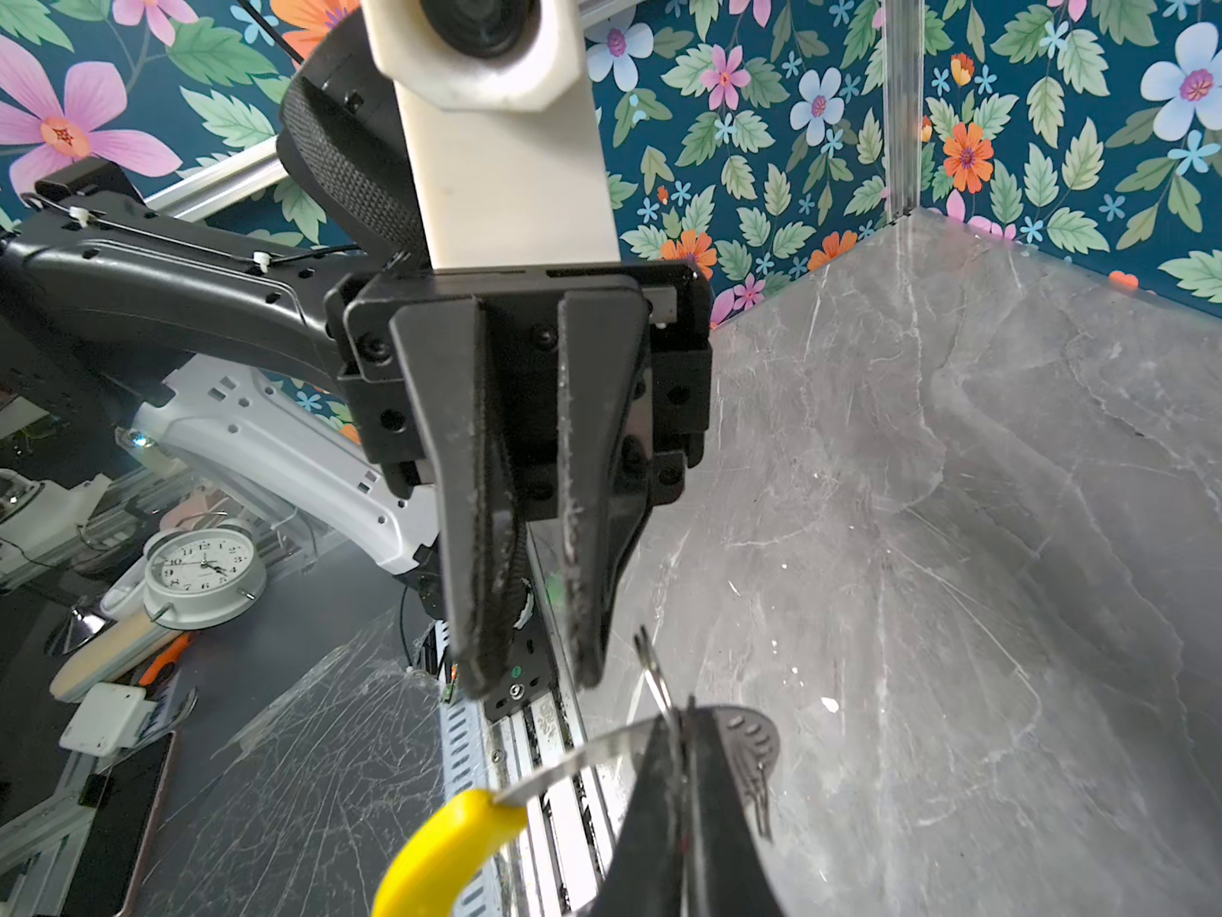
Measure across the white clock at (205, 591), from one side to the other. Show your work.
True size ≈ 11.8 cm
Edges: (195, 530), (211, 626)
Apparent size = √((211 − 195)² + (626 − 530)²) = 97 px
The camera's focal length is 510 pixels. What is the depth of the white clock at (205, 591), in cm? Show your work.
Depth = focal length × true size ÷ apparent size = 510 × 11.8 ÷ 97 = 62.0 cm
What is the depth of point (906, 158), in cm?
80.3
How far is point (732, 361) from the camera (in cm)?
70.6
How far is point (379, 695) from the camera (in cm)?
52.2
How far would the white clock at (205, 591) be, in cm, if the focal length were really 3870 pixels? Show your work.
Depth = focal length × true size ÷ apparent size = 3870 × 11.8 ÷ 97 = 470.8 cm
